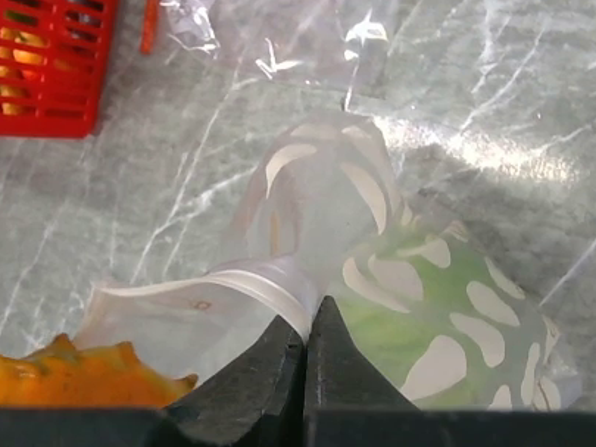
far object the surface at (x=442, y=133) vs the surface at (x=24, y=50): the surface at (x=24, y=50)
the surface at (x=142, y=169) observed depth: 0.538 m
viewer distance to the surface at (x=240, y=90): 0.472 m
